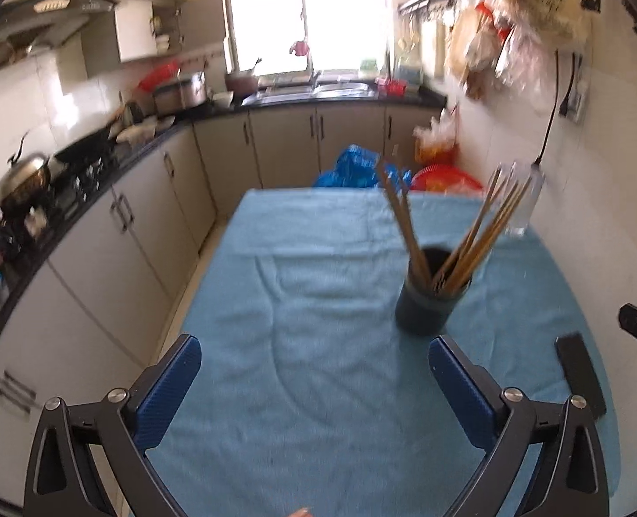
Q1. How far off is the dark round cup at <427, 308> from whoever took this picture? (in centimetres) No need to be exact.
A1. From the lens, the dark round cup at <427, 308> is about 29 centimetres away.

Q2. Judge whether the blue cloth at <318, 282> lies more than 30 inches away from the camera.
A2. No.

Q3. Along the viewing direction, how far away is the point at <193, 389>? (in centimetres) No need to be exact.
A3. The range from the camera to the point at <193, 389> is 29 centimetres.

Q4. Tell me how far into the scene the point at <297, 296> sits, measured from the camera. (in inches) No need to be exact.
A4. In camera coordinates, the point at <297, 296> has a depth of 16 inches.

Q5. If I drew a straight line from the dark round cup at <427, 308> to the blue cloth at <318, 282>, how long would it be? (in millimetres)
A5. The vector from the dark round cup at <427, 308> to the blue cloth at <318, 282> has a length of 181 millimetres.

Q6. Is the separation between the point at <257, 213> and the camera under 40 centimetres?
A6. No.

